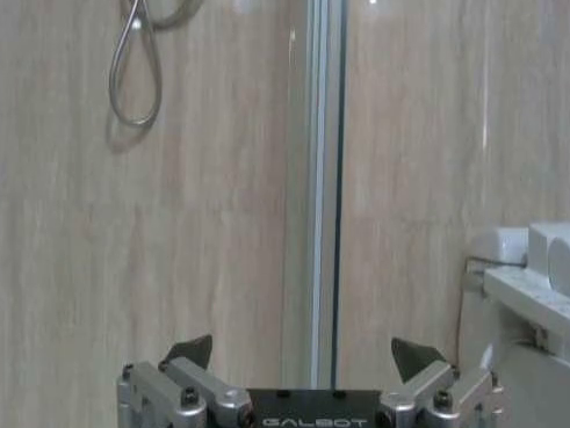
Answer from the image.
Q: How far does the point at (x=121, y=7) sit from the point at (x=564, y=302)? Give it in centimeters.
A: about 103.7 cm
Q: How far from the camera would you say the point at (x=261, y=314) is? Give it in centimeters.
A: about 92.6 cm
Q: Depth to the point at (x=354, y=356), please. Give it in centimeters.
A: about 94.3 cm
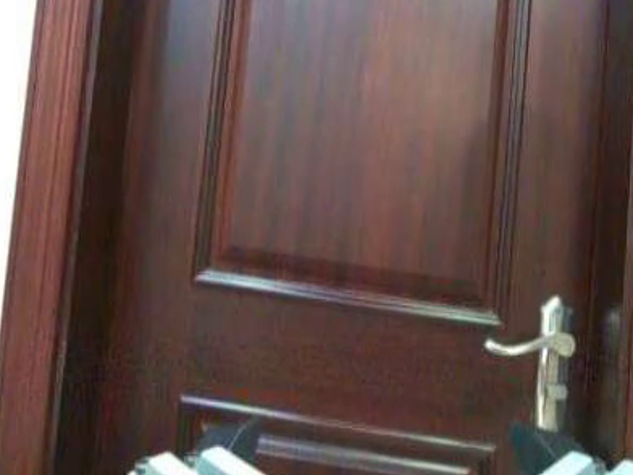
Q: How far does the point at (x=435, y=238) sit from the point at (x=83, y=393)? Give it in centimeters.
A: about 49.8 cm
Q: How far from the camera would you say the point at (x=486, y=393) is? Give it in centimeters.
A: about 70.6 cm
Q: Depth to the point at (x=79, y=241), please. Give it in centimeters.
A: about 69.2 cm
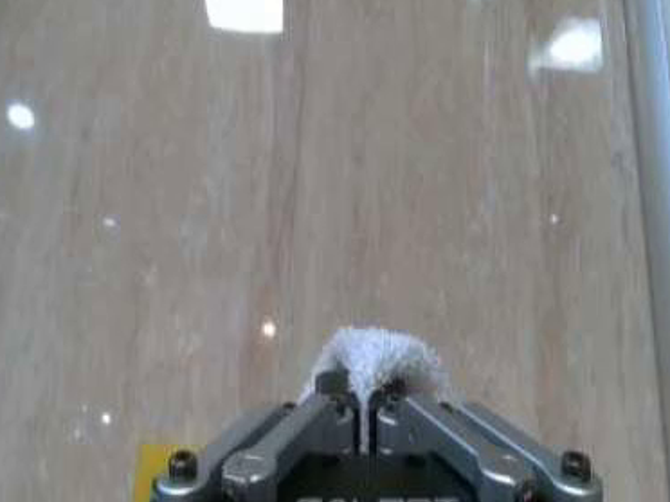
Q: How far does the point at (x=631, y=342) sit from the point at (x=550, y=315)? Give it in centimeters.
A: about 5.6 cm
Q: How far from the camera would you say the point at (x=101, y=292) is? Give it in centimeters.
A: about 37.9 cm
Q: Depth to the point at (x=287, y=47), please. Give it in centimeters.
A: about 42.6 cm
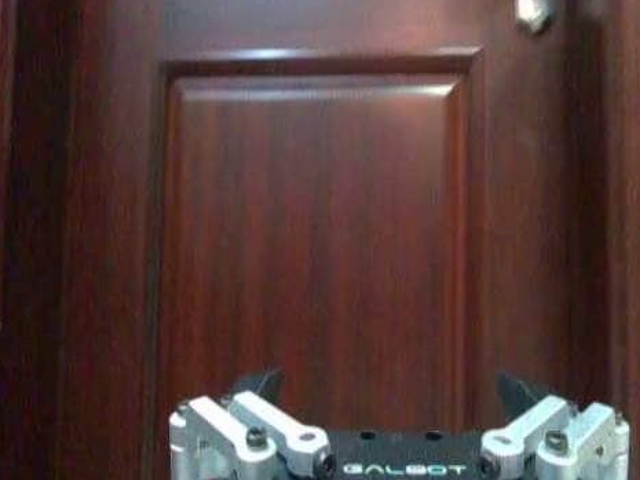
Q: How far does the point at (x=158, y=450) sit from the point at (x=476, y=135)? Give it in centimeters.
A: about 51.2 cm
Q: How far from the camera would you say the point at (x=50, y=95) is? Give it in centimeters.
A: about 61.5 cm
Q: Depth to the point at (x=211, y=384), please. Give it in centimeters.
A: about 60.9 cm
